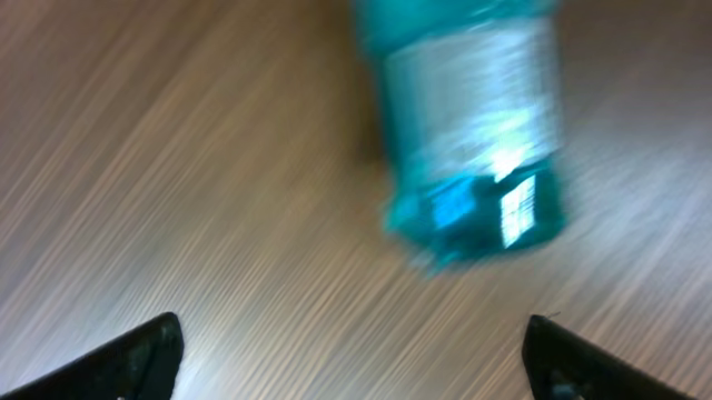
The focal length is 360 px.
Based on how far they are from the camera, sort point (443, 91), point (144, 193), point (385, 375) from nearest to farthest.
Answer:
point (443, 91)
point (144, 193)
point (385, 375)

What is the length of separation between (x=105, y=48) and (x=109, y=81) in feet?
0.049

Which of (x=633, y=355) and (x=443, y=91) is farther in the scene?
(x=633, y=355)

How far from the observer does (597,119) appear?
18.9 cm

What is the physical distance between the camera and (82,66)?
0.162 metres

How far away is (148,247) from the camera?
172mm

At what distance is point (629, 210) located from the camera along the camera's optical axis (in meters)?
0.195

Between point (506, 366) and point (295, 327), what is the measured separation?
0.117 meters

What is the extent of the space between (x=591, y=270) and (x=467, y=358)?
0.083m

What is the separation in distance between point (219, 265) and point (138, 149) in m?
0.066

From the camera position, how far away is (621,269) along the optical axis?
19.8 centimetres

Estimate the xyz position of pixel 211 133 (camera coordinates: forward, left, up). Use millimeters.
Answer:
(170, 66, 31)

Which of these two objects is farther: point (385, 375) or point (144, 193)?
point (385, 375)

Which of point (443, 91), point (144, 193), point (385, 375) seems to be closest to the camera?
point (443, 91)

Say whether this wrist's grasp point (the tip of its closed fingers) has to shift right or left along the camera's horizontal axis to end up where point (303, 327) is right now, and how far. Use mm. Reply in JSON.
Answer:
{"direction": "left", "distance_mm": 25}

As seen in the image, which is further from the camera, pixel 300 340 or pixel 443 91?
pixel 300 340

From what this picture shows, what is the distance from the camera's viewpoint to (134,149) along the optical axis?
0.167m

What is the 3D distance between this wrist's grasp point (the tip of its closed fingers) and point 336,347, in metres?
0.100

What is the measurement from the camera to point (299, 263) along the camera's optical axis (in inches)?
7.07

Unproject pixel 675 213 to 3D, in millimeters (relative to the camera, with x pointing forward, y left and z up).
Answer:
(198, -180, -8)

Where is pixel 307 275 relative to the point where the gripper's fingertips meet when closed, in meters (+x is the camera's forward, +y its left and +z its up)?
(0.086, 0.022, -0.003)

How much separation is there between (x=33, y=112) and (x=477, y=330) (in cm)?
24.0

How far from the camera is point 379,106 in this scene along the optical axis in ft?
0.579

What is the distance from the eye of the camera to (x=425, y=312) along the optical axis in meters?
0.189

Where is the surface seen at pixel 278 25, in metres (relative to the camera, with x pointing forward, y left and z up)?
(0.168, 0.035, 0.082)

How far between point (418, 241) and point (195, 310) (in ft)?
0.375

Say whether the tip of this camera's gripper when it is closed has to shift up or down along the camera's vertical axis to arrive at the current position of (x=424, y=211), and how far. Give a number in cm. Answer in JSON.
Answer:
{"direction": "up", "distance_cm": 3.0}
